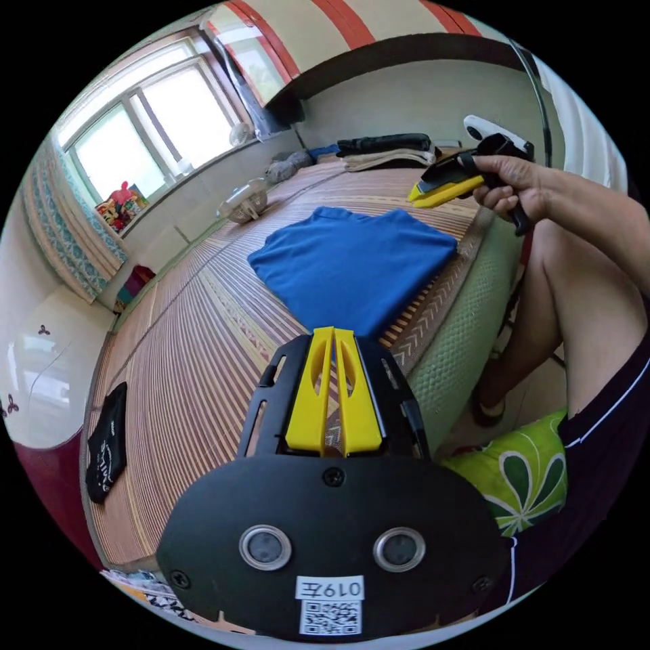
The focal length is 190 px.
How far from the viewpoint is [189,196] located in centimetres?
152.0

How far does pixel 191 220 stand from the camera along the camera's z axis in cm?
168.8

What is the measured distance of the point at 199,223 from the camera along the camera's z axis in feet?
5.805
